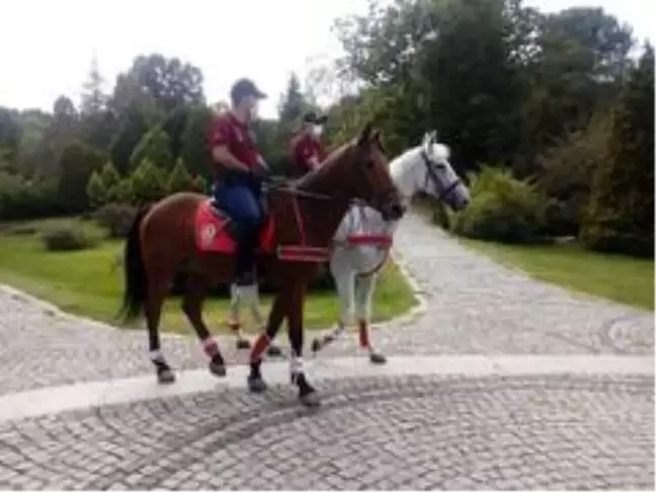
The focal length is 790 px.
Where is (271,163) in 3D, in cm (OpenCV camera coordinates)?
(-216, -317, 3022)

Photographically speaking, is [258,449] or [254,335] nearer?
[258,449]

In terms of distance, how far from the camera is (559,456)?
6.00 meters

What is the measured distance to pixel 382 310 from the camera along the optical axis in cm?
1314

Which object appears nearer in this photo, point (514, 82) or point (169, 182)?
point (169, 182)

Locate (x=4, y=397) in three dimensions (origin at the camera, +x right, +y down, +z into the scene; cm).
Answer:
(-310, 145, 753)

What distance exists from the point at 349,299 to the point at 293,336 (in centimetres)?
146

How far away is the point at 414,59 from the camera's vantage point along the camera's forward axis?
4266cm

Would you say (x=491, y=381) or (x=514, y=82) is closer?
(x=491, y=381)

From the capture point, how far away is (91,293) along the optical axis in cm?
1686

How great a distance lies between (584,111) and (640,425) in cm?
3562

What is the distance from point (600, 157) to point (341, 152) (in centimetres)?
2328

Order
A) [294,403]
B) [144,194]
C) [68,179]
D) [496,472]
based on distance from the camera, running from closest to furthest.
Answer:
[496,472] → [294,403] → [144,194] → [68,179]

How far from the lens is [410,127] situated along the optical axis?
137ft

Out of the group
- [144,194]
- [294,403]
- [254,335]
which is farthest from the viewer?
[144,194]

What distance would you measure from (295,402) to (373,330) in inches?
160

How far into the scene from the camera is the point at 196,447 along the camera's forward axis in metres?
6.06

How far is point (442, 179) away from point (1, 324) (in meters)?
7.18

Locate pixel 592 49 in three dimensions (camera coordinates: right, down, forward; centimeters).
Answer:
(1828, -1360, 5428)

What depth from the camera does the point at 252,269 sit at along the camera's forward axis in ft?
24.3

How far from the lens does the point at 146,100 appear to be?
4900 cm

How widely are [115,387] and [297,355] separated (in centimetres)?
192

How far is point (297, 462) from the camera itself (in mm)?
5836
